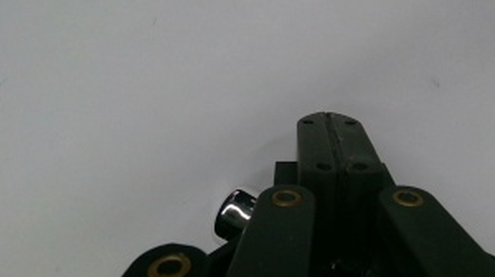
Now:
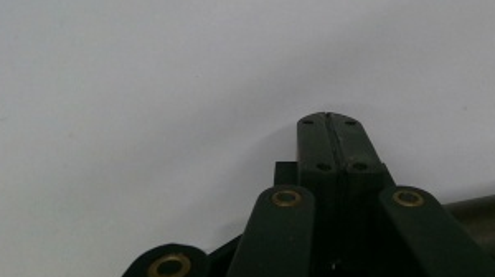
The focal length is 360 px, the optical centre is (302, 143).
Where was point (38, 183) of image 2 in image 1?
out of view
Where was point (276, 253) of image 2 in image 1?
on the gripper
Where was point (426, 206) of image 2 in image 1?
on the gripper
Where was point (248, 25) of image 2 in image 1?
[236, 144]
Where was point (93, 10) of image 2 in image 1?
[82, 130]
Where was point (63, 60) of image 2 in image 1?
[52, 185]
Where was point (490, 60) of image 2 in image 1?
[494, 179]
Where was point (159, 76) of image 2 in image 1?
[146, 203]
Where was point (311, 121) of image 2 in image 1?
on the gripper
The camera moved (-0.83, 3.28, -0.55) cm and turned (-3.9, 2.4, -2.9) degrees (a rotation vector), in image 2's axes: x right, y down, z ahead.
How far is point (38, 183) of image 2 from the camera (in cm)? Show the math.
Match in image 1: out of view, so can't triangulate
Estimated depth ≈ 12.0 cm
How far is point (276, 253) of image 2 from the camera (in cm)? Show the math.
Match in image 1: it moves with the camera, so can't triangulate
Estimated depth ≈ 5.7 cm
